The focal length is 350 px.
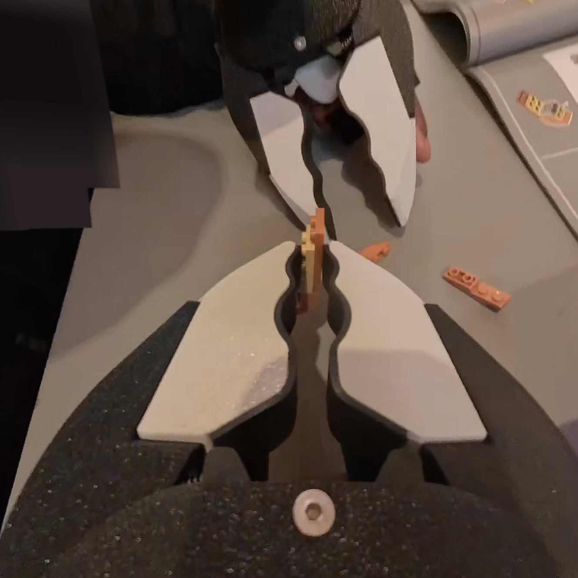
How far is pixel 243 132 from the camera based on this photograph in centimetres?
19.4

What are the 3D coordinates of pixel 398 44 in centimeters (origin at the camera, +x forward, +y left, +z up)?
(15.5, -5.2, 11.6)

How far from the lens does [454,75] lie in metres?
0.252

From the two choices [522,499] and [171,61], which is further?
[171,61]

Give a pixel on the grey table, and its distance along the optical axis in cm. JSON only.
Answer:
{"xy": [176, 215], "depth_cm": 26.7}

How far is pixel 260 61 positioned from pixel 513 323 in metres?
0.183

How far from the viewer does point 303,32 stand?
0.163m

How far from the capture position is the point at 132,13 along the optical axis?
276 mm

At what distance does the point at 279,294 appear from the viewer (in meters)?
0.099

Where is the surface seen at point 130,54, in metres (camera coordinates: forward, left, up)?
(0.296, 0.132, 0.202)

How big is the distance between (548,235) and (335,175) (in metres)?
0.135

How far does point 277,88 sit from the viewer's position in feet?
0.614

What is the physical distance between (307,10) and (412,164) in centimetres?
8.9

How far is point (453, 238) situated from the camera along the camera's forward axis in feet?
0.639

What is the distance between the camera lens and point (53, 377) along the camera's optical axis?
0.231 meters

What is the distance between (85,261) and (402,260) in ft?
0.746
